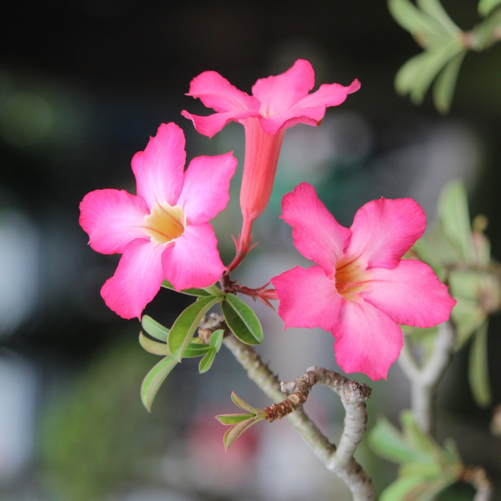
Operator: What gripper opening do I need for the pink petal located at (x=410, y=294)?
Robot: 19 mm
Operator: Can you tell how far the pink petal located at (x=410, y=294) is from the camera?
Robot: 247 mm
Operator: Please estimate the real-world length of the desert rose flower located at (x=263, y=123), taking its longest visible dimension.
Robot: 66 mm
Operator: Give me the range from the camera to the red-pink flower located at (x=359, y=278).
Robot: 257 mm
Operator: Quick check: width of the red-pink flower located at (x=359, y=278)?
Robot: 58 mm
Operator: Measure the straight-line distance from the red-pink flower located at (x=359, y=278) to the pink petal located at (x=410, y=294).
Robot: 18 mm
